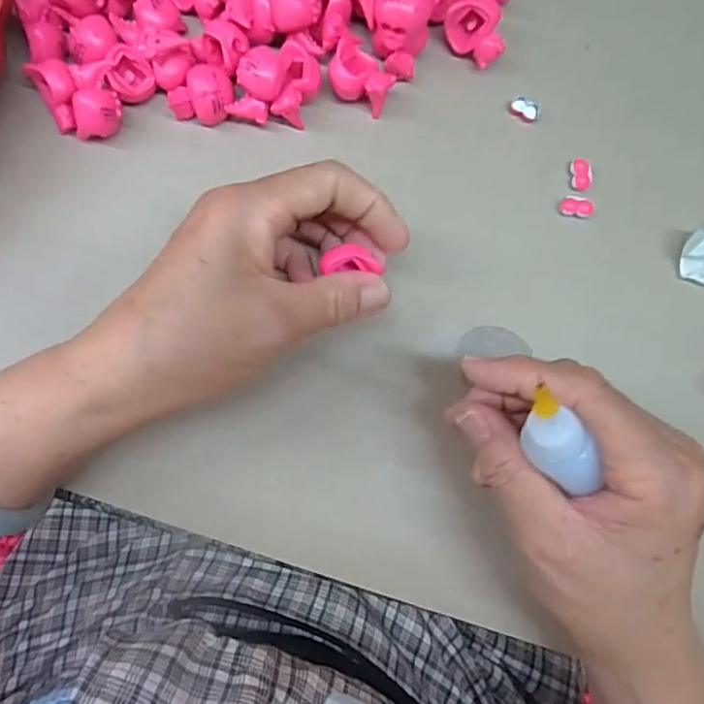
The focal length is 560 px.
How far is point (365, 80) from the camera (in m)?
0.267
